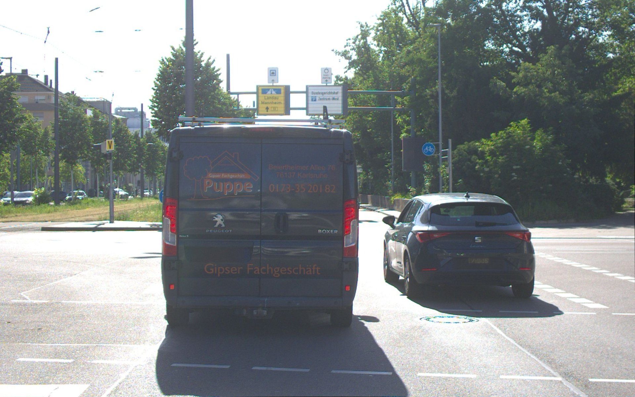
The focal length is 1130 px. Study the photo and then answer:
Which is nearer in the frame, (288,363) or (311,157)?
(288,363)

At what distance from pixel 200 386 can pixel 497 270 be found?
668 cm

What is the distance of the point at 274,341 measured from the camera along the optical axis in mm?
11288

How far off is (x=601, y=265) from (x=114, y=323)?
11887mm

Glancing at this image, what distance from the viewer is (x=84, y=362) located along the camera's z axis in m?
9.89

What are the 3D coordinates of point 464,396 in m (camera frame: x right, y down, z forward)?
(1.15, 1.54, 8.73)

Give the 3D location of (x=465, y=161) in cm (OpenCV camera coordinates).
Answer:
(646, -143, 4891)

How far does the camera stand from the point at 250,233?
11275 millimetres

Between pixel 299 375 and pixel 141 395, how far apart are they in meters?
1.49

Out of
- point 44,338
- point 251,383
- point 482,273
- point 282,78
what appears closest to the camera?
point 251,383

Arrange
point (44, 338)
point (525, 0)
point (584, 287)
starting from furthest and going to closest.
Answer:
point (525, 0) > point (584, 287) > point (44, 338)

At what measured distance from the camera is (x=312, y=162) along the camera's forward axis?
11.3 meters

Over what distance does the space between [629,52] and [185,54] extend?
28241 millimetres

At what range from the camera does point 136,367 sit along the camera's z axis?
31.7 feet

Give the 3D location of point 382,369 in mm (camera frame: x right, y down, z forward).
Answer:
(582, 1501, 9817)

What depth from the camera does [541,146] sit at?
46.6 m

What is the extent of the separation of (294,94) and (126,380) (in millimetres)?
54936

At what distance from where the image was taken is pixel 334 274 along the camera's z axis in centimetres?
1129

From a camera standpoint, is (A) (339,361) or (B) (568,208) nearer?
(A) (339,361)

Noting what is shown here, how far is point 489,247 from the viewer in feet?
48.0

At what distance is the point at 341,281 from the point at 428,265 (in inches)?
151

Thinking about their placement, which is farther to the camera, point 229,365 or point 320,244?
point 320,244

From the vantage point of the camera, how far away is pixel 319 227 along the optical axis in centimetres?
1133
